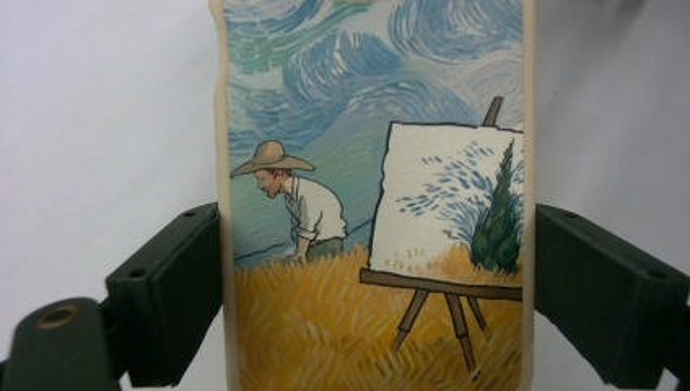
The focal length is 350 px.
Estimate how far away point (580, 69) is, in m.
0.180
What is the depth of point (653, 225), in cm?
14.6
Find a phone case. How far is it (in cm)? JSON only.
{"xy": [370, 202], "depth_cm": 7.9}
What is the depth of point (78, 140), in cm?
20.2
